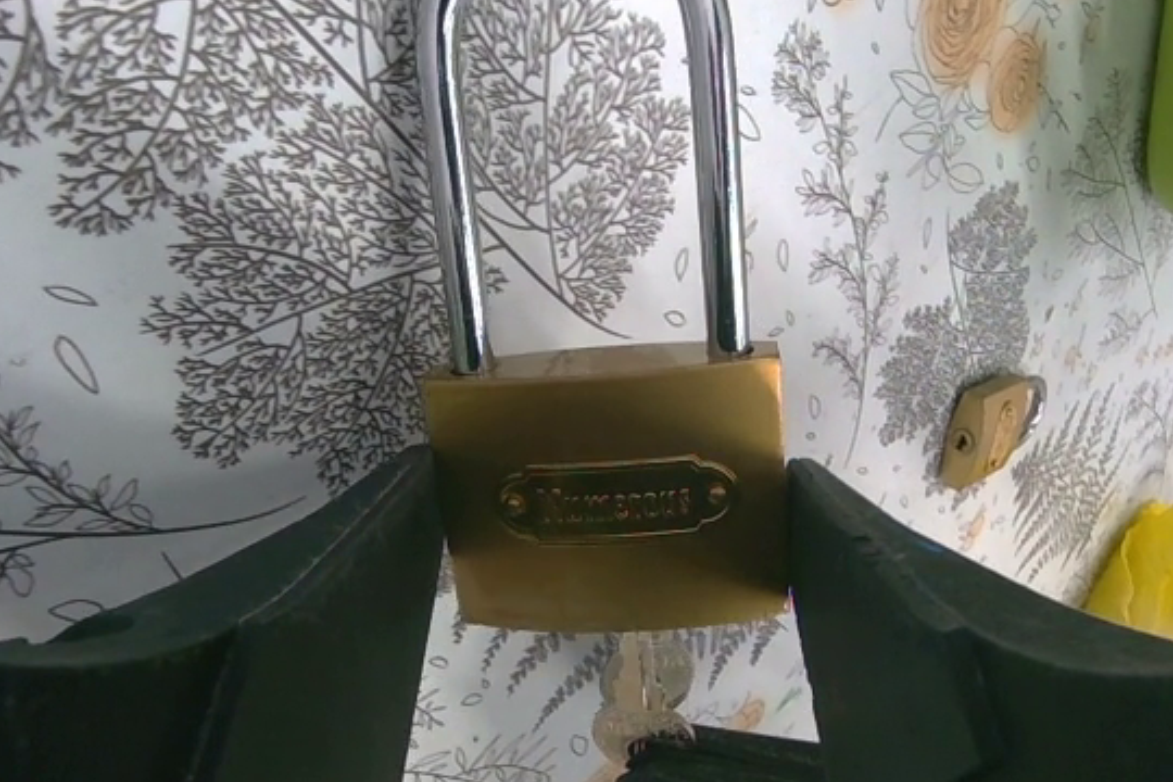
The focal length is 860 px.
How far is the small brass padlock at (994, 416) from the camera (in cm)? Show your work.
Actual size: about 4.3 cm
Opposite edges: (958, 488), (1014, 377)
Size in the image = sqrt((1014 - 958)^2 + (488 - 377)^2) = 124 px
Depth = focal length * actual size / size in the image = 860 * 4.3 / 124 = 29.8 cm
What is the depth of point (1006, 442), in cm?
30.0
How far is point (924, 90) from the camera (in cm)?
21.5
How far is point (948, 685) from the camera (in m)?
0.07
